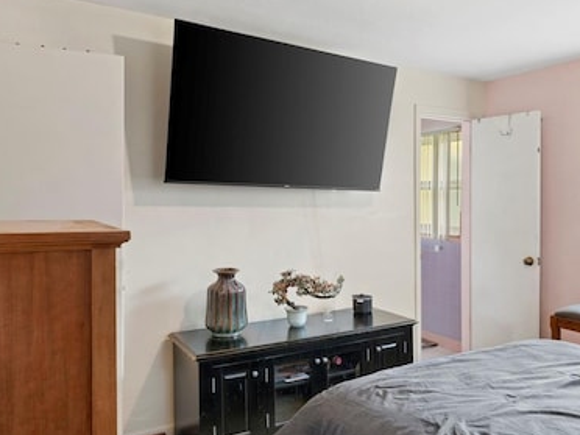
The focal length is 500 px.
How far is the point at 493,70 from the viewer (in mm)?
4055

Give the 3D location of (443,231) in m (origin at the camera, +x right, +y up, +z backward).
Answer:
(1.56, -0.14, -4.99)

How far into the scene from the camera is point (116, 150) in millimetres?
2621

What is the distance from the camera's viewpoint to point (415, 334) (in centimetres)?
357

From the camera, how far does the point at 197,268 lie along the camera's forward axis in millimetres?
3115

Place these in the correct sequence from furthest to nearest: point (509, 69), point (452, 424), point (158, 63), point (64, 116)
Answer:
point (509, 69), point (158, 63), point (64, 116), point (452, 424)

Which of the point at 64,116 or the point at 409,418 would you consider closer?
the point at 409,418

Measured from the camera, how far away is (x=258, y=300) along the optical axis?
330 centimetres

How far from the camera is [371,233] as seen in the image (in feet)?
12.5

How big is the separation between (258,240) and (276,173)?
48 centimetres

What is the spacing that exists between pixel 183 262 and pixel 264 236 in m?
0.57

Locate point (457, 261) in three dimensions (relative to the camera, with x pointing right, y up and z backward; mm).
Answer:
(1635, -424, -4780)

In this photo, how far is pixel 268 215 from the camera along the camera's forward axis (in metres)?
3.36

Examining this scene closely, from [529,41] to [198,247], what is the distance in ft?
8.48

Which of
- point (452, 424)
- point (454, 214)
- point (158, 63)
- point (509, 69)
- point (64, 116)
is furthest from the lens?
point (454, 214)

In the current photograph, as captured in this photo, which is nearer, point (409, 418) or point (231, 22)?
point (409, 418)

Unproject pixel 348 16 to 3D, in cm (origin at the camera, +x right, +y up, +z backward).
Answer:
(35, 119, -294)

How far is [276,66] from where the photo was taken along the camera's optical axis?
297 cm

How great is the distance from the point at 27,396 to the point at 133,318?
1961mm

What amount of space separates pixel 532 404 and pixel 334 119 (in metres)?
2.20

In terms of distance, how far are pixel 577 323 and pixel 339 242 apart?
1.68m

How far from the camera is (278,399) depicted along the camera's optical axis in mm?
2830
